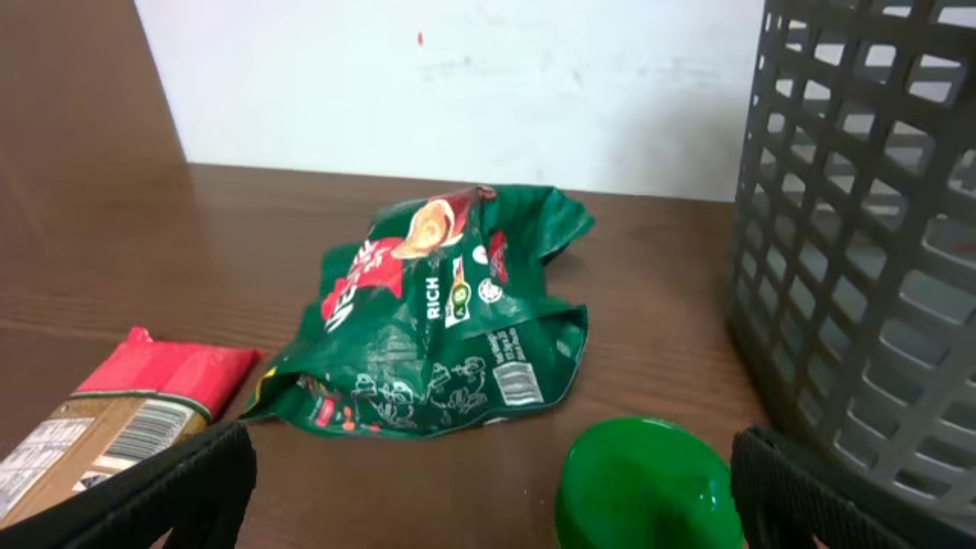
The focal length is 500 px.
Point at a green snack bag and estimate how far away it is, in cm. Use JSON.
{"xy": [435, 330], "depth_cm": 27.5}
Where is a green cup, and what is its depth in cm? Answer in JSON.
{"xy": [648, 488], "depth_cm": 18.3}
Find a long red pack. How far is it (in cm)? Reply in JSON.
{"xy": [124, 412], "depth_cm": 27.8}
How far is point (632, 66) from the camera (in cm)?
52.6
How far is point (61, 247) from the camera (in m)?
0.495
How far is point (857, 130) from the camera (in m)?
0.217
